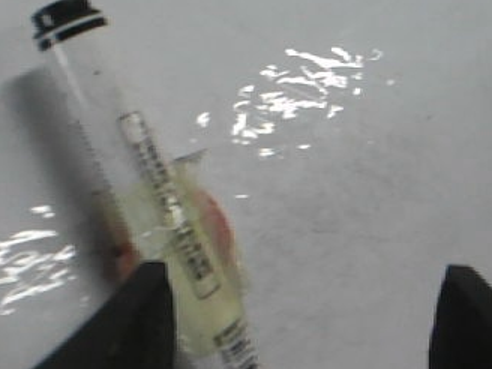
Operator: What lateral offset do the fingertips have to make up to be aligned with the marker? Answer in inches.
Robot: 1.3 inches to the left.
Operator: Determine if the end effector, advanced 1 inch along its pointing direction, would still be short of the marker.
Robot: Yes.
